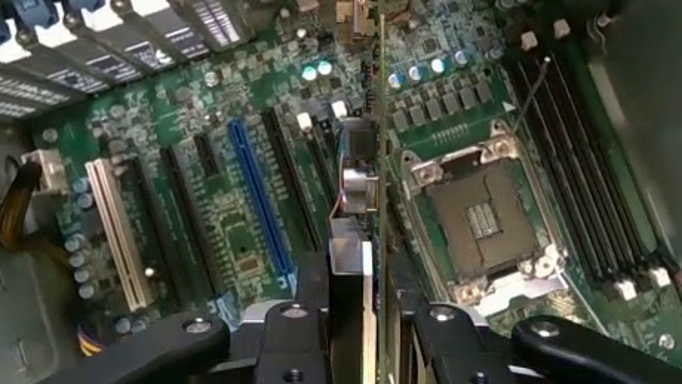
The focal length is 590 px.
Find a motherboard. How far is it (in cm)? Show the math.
Location: (203, 177)
Endpoints: (96, 332), (614, 134)
Size in pixels = √((614 - 96)² + (332 - 134)²) = 555 px
Physical size ≈ 31.4 cm
Depth = focal length × physical size / size in pixels = 590 × 31.4 / 555 = 33.4 cm
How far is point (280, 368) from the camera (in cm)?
8.8
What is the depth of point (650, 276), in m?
0.315
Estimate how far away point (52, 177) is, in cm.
32.4
